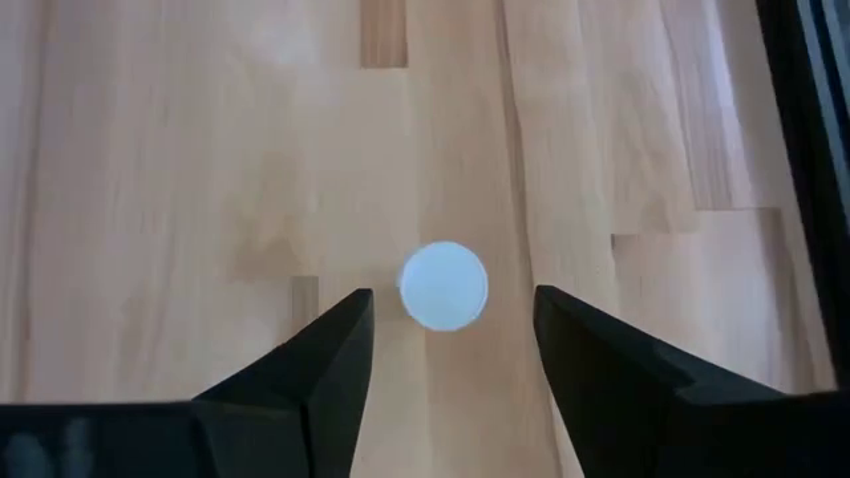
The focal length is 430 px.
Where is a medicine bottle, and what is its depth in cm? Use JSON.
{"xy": [445, 284], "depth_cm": 12.9}
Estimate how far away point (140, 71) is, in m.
0.198
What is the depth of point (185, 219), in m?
0.187
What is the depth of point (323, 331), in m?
0.078
